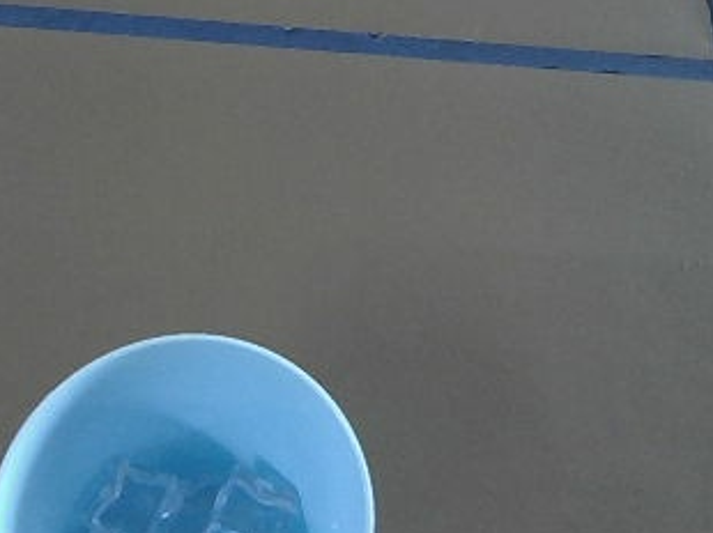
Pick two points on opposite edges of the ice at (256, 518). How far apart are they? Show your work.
Actual size ≈ 2.0 cm
Edge pixels: (214, 501), (291, 532)
Apparent size = √((291 - 214)² + (532 - 501)²) = 83 px
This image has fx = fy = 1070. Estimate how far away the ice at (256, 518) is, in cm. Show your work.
Depth = focal length × actual size / apparent size = 1070 × 2.0 / 83 = 25.8 cm
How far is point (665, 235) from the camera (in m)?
0.360
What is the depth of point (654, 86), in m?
0.392
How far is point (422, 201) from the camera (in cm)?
35.5
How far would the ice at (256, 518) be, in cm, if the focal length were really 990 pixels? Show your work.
Depth = focal length × actual size / apparent size = 990 × 2.0 / 83 = 23.9 cm
